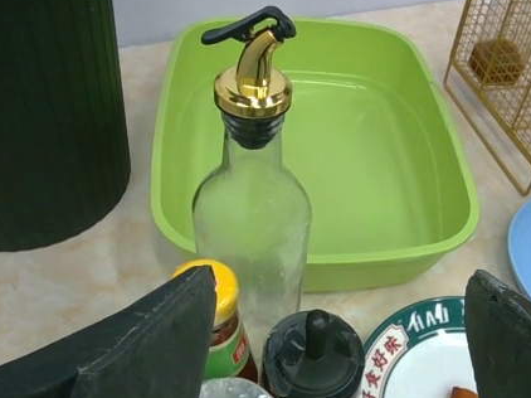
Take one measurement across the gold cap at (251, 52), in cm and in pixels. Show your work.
Physical span ≈ 4.3 cm
Edges: (244, 18), (266, 117)
Span in pixels = √((266 − 244)² + (117 − 18)²) = 101 px
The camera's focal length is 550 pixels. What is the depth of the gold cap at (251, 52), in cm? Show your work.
Distance = focal length × physical span / span in pixels = 550 × 4.3 / 101 = 23.4 cm
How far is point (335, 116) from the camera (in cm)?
65.3
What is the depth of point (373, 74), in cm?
67.7
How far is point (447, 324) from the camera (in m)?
0.463
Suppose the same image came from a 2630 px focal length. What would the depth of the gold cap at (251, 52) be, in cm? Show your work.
Distance = focal length × physical span / span in pixels = 2630 × 4.3 / 101 = 112.0 cm
